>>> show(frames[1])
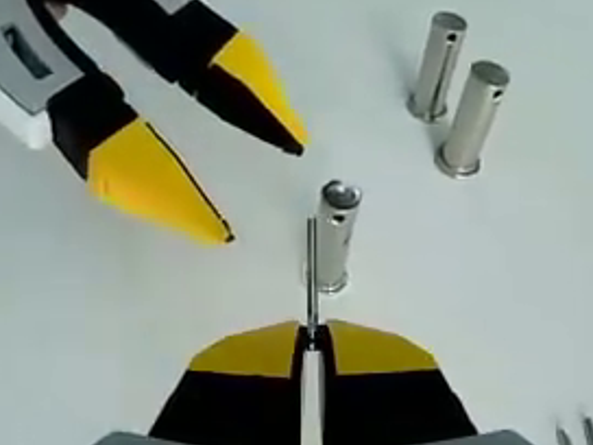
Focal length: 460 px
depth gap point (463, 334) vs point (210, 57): 4 cm
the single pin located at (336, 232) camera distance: 16 cm
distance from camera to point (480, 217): 23 cm
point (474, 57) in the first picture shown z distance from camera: 30 cm
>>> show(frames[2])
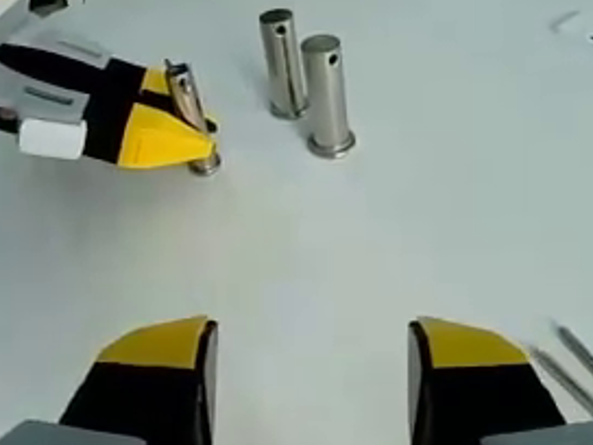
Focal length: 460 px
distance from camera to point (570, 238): 19 cm
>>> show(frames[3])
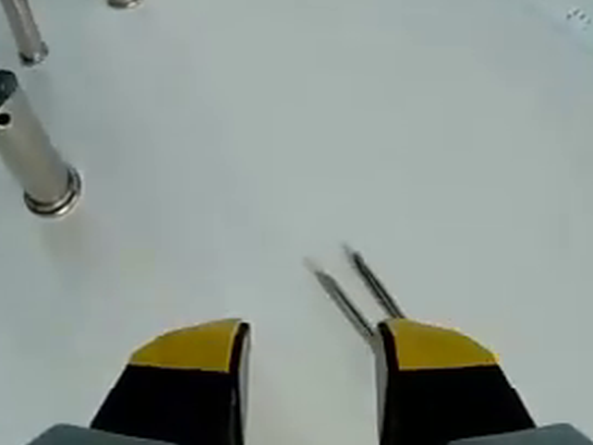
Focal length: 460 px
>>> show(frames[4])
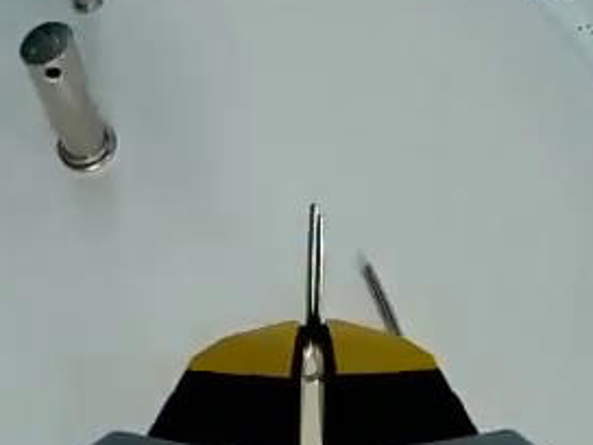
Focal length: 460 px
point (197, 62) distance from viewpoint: 21 cm
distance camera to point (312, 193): 19 cm
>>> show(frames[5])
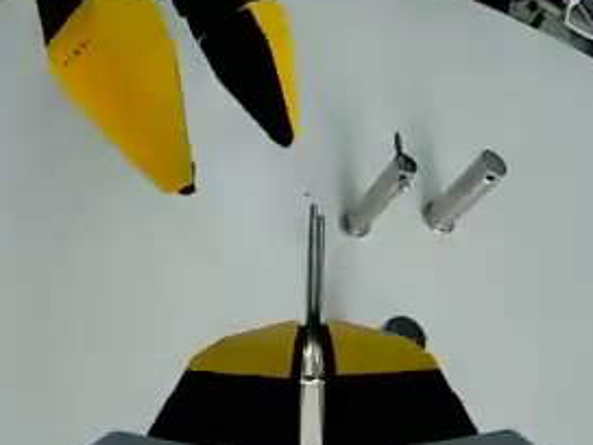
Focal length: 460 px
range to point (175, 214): 24 cm
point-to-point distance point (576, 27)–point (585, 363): 240 cm
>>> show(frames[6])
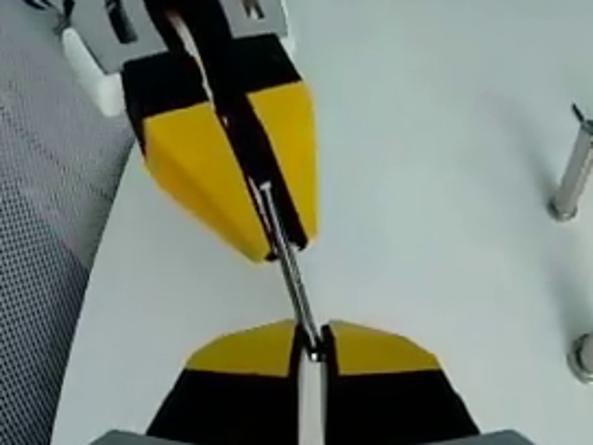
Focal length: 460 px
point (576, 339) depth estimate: 19 cm
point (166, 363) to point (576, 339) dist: 19 cm
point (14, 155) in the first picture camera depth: 24 cm
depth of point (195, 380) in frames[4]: 8 cm
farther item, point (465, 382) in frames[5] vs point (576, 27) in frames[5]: point (576, 27) in frames[5]
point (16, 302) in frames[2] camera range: 20 cm
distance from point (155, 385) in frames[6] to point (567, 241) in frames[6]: 22 cm
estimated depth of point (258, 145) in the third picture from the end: 20 cm
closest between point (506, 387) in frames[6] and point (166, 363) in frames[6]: point (506, 387) in frames[6]
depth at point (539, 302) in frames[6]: 21 cm
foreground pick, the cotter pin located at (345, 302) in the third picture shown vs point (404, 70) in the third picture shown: the cotter pin located at (345, 302) in the third picture shown
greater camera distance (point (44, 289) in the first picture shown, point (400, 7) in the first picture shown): point (400, 7) in the first picture shown
